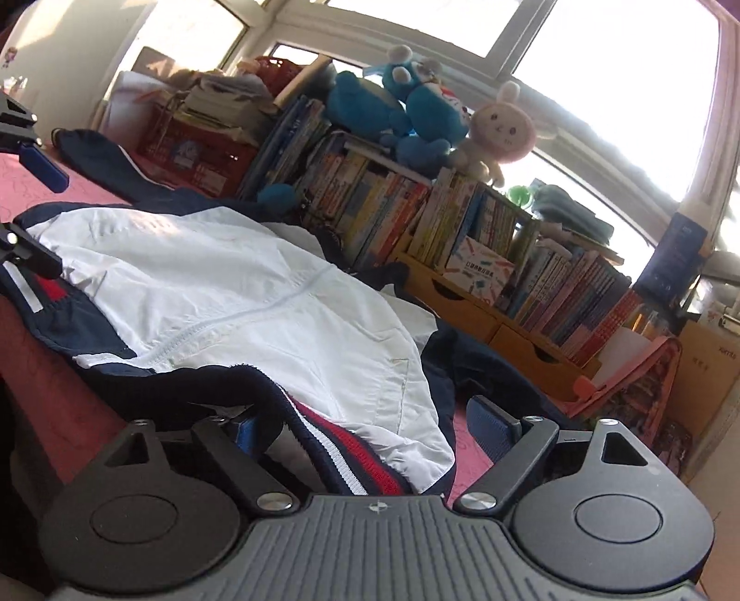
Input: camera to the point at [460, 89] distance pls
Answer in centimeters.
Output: 70.0 centimetres.
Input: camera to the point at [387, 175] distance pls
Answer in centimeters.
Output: 66.4 centimetres.
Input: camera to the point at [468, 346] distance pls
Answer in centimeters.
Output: 39.5 centimetres.
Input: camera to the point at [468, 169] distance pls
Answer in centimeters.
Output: 67.7 centimetres.
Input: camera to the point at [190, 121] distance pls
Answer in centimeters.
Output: 55.6 centimetres.
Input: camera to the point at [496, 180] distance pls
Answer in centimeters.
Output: 69.6 centimetres.
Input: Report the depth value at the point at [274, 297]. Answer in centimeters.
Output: 32.2 centimetres.
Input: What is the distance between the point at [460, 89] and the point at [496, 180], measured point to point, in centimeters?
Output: 26.2 centimetres.
